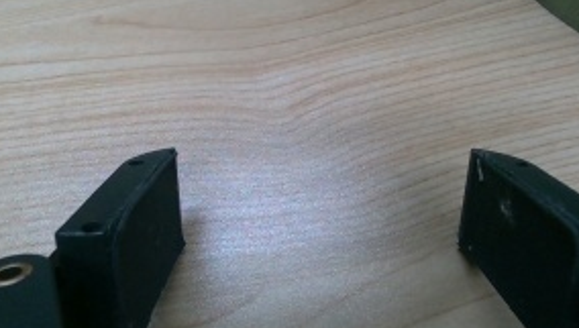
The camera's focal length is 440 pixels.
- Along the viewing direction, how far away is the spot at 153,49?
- about 13.4cm
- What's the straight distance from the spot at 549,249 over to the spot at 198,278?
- about 7.1cm
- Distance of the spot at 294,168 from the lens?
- about 11.6cm
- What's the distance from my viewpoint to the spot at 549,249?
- about 6.9cm
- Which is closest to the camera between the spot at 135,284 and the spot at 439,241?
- the spot at 135,284
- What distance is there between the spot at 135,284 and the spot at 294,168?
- about 5.5cm
